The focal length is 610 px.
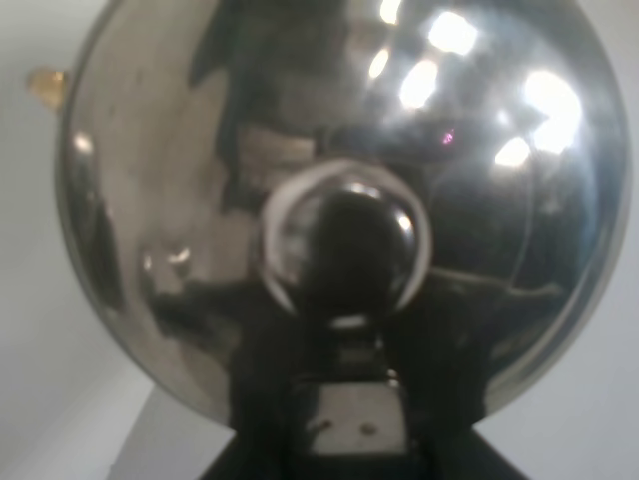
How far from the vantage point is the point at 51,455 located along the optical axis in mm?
250

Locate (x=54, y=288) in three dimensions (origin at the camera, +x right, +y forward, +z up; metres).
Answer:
(-0.093, 0.214, -0.016)

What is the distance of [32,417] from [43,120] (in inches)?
4.59

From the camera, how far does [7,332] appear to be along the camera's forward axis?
0.20 m

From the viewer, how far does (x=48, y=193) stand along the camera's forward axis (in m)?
0.19

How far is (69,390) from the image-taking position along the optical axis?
0.24 m

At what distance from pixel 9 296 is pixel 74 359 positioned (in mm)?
51

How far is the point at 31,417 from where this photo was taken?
231 millimetres

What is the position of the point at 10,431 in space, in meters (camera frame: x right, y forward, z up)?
(-0.113, 0.223, -0.069)

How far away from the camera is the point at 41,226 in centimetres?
19.7

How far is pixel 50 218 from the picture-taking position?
0.653 feet

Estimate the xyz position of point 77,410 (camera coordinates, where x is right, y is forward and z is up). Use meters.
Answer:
(-0.101, 0.253, -0.070)

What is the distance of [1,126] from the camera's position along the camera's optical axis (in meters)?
0.17

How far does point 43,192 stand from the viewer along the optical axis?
7.57 inches
